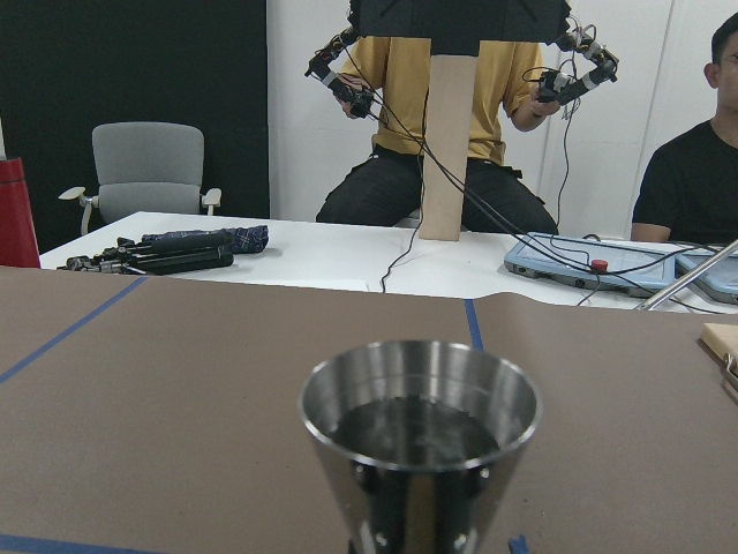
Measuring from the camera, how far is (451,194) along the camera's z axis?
3.929 feet

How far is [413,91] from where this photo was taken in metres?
1.58

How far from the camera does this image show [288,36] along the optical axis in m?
2.30

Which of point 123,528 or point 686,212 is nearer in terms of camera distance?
point 123,528

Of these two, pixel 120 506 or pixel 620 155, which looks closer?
pixel 120 506

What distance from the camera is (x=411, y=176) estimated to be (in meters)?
1.54

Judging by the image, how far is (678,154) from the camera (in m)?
1.43

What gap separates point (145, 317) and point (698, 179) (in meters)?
1.42

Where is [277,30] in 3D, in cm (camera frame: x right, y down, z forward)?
(-39.6, -106.8, 229.6)

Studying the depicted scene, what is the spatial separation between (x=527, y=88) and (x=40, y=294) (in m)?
1.40

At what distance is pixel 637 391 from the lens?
1.517 feet

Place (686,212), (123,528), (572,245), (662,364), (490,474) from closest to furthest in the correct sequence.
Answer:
(490,474) < (123,528) < (662,364) < (572,245) < (686,212)

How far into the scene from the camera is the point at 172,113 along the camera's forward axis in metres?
2.28

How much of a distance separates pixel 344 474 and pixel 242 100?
229.5 cm

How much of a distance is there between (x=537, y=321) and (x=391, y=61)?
1229 mm

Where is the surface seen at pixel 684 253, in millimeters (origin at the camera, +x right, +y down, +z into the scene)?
(650, -55, 1106)

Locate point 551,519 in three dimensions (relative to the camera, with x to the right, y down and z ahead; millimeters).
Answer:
(110, 145, 324)

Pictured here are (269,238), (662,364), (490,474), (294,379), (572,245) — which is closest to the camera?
(490,474)

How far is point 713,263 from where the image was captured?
97.3 cm

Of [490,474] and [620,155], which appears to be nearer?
[490,474]

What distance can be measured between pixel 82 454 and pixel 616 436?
38.3cm

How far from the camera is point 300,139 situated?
246.0cm

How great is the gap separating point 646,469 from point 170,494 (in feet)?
1.04
